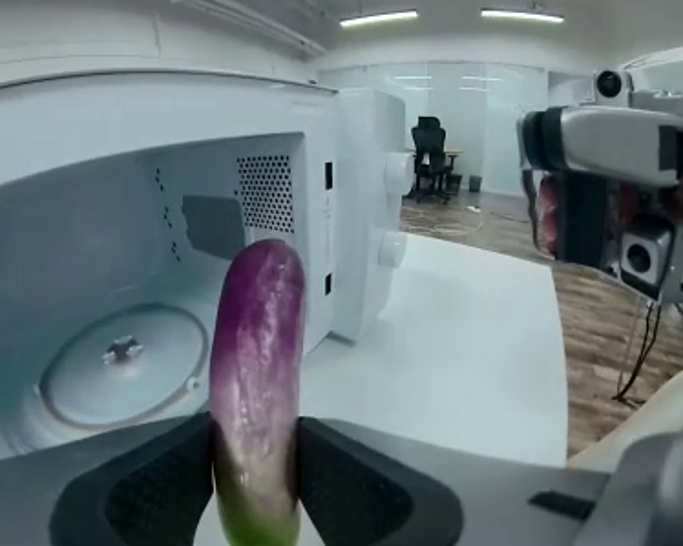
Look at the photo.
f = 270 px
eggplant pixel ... (x=260, y=395)
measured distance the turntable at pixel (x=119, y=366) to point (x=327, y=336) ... 232 mm
